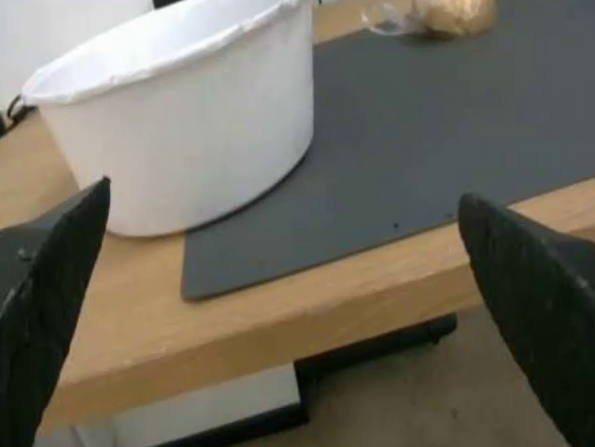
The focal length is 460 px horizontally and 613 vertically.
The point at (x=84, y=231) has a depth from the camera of 105 millimetres.
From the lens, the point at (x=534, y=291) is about 101 millimetres away.
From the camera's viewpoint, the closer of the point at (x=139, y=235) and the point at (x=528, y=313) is the point at (x=528, y=313).
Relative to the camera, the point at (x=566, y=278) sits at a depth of 92 millimetres.
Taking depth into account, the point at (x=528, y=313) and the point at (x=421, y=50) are 419 millimetres apart.
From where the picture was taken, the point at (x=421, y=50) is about 487 millimetres away.
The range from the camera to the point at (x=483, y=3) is 471 millimetres.
